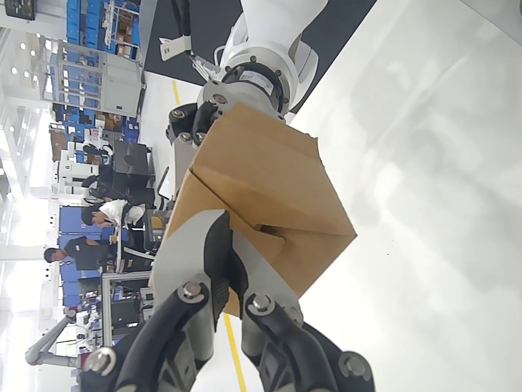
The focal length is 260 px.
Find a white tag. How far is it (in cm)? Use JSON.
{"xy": [257, 78], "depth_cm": 21.4}
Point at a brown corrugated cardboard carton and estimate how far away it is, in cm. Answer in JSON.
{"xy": [257, 168], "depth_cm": 13.5}
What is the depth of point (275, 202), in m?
0.128
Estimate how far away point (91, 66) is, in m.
4.782
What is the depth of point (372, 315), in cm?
40.5
